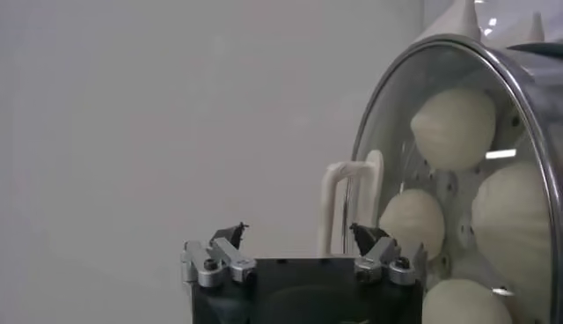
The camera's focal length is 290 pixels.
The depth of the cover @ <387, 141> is 33.3 centimetres.
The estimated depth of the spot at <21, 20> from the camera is 58.2 centimetres.
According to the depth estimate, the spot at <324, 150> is 60.9 centimetres from the camera.
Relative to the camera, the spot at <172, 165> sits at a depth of 57.2 centimetres.
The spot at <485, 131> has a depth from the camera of 24.0 centimetres.
